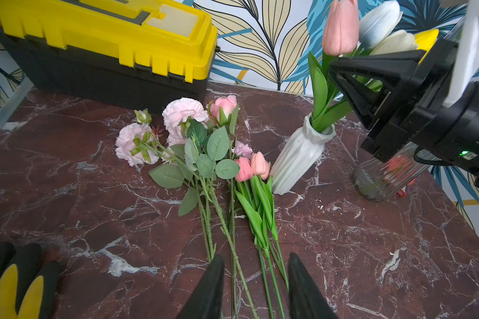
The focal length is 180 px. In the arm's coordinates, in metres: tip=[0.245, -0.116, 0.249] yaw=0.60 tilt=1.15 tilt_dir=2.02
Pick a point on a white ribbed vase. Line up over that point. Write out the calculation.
White ribbed vase: at (298, 157)
Going straight down, the gripper lands at: (205, 289)
Gap right in the picture ≈ 0.114 m
Gap up in the picture ≈ 0.168 m
Picture right, in the arm's axes = (cos(yaw), sin(yaw)) = (cos(0.60), sin(0.60)) = (0.825, 0.565)
Picture up, in the arm's axes = (-sin(yaw), cos(yaw)) = (-0.565, 0.825)
Move = gap right × picture right + gap up × picture up = 0.114 × (0.825, 0.565) + 0.168 × (-0.565, 0.825) = (-0.001, 0.203) m
New position = tip + move = (0.245, -0.116) + (-0.001, 0.203) = (0.244, 0.087) m
Length of the move = √((-0.001)² + 0.203²) = 0.203 m
Lined up before the move (within 0.02 m)? 0.203 ≥ 0.02, so no
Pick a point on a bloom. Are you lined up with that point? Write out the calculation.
Bloom: at (341, 27)
Going straight down, the gripper lands at: (205, 289)
Gap right in the picture ≈ 0.067 m
Gap up in the picture ≈ 0.181 m
Picture right, in the arm's axes = (cos(yaw), sin(yaw)) = (cos(0.60), sin(0.60)) = (0.825, 0.565)
Picture up, in the arm's axes = (-sin(yaw), cos(yaw)) = (-0.565, 0.825)
Move = gap right × picture right + gap up × picture up = 0.067 × (0.825, 0.565) + 0.181 × (-0.565, 0.825) = (-0.047, 0.187) m
New position = tip + move = (0.245, -0.116) + (-0.047, 0.187) = (0.198, 0.071) m
Length of the move = √((-0.047)² + 0.187²) = 0.193 m
Lined up (within 0.02 m)? 0.193 ≥ 0.02, so no
